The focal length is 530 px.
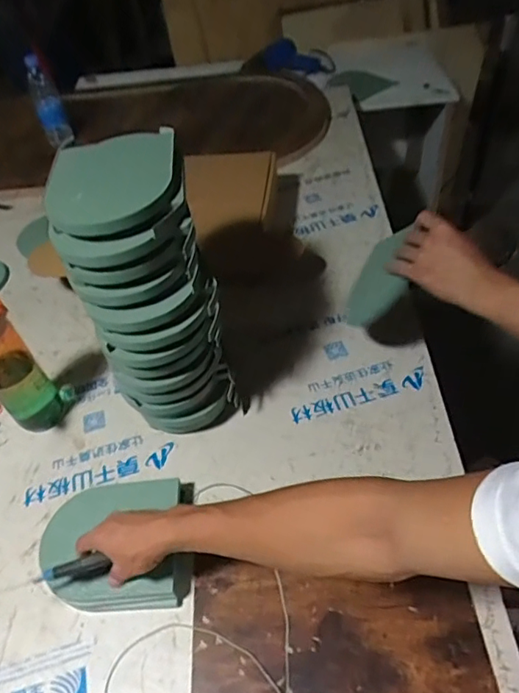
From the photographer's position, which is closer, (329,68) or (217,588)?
(217,588)

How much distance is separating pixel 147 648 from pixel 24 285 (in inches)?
28.36

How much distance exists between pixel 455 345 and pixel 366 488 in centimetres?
67.0

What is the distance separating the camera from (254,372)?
94.8 centimetres

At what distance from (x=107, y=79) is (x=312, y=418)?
4.784 ft

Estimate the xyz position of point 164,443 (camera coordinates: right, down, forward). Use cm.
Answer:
(-14.2, 14.5, 79.3)

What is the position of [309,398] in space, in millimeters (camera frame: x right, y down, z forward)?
(77, 80, 819)

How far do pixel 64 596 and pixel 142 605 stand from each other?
9.4 cm

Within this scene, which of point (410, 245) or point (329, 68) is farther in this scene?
point (329, 68)

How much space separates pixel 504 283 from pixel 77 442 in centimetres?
62.8

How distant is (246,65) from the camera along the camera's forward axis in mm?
2003

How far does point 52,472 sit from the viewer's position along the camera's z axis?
30.77 inches

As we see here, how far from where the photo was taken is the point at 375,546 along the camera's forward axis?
0.411 metres

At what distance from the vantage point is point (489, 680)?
557mm

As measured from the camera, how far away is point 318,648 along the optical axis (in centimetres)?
59.2

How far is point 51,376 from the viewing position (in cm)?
89.5

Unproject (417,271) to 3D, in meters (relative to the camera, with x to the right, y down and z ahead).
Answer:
(0.199, -0.094, 0.671)

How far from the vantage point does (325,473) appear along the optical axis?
733mm

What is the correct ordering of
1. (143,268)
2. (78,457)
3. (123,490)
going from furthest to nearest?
1. (78,457)
2. (123,490)
3. (143,268)

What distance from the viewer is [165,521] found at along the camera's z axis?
0.544 metres

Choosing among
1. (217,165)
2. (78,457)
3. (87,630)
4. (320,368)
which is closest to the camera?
(87,630)

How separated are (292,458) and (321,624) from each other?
21.4 centimetres
